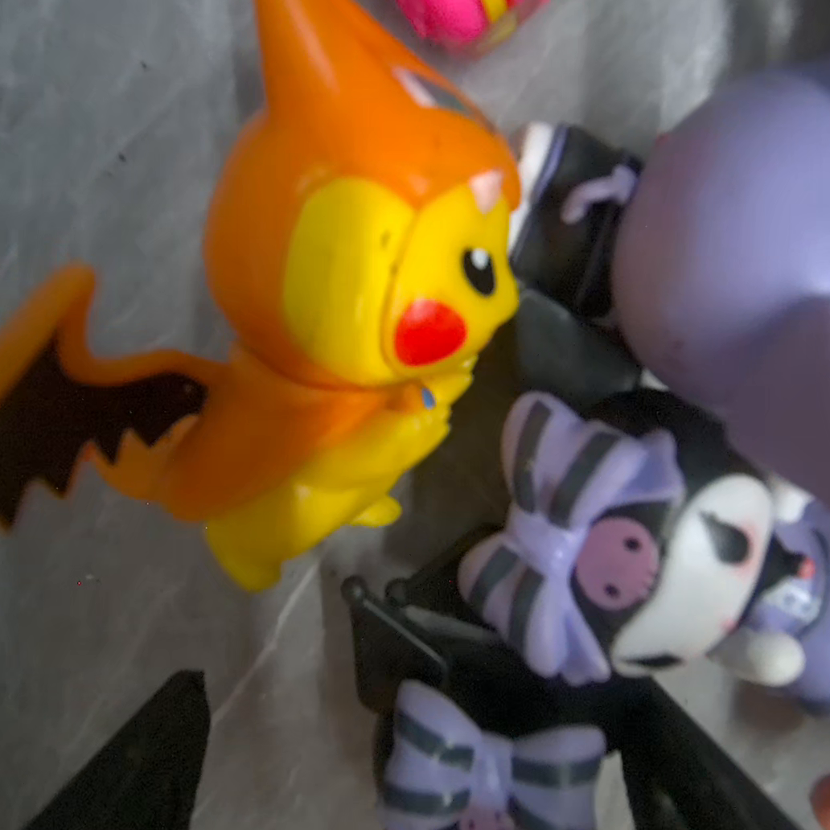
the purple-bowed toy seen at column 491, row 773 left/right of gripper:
right
